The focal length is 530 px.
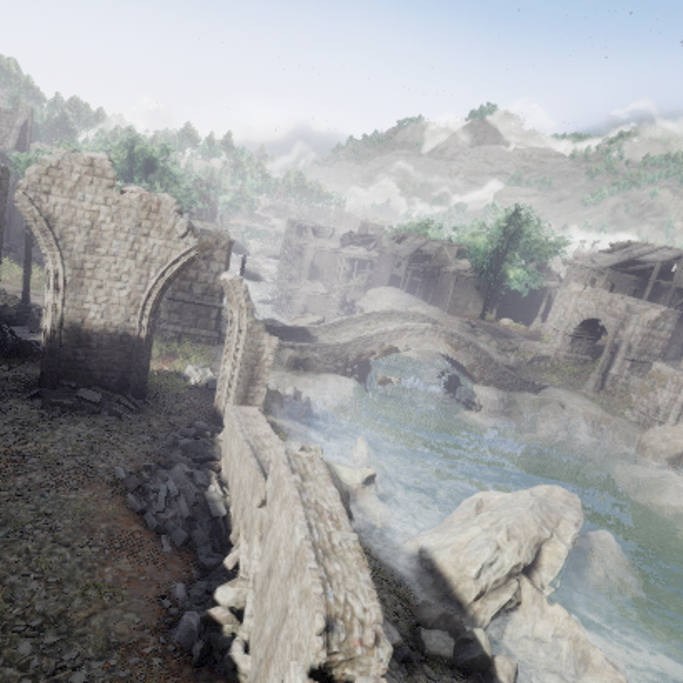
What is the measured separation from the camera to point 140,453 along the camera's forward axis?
47.3 ft

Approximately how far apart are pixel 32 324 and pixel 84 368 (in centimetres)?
697

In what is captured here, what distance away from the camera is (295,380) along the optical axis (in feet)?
93.9

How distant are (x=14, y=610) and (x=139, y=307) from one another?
10649 mm

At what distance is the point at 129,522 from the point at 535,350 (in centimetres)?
4286

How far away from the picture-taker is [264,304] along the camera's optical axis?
6098cm

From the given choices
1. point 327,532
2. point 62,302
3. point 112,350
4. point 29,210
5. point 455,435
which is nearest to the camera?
point 327,532

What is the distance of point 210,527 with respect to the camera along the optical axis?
11693mm

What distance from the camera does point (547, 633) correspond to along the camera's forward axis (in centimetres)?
1329

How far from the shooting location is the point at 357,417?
2948 cm

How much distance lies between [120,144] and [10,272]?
984 inches

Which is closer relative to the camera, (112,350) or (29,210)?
(29,210)

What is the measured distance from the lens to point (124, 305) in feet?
54.8

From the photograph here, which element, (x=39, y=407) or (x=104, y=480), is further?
(x=39, y=407)

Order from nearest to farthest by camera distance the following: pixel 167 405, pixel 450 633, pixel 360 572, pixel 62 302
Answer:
pixel 360 572 < pixel 450 633 < pixel 62 302 < pixel 167 405

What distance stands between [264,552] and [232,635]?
138 cm

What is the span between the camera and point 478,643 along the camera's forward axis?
36.7 ft

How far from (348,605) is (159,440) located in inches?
436

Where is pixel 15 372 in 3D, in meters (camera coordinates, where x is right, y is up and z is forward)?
(-11.75, -1.13, 18.05)

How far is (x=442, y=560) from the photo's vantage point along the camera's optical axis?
1409 cm

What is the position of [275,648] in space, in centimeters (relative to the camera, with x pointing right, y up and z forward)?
(-88, -403, 678)

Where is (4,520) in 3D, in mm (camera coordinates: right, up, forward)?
(-6723, -3573, 9850)

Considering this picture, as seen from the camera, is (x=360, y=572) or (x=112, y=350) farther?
(x=112, y=350)
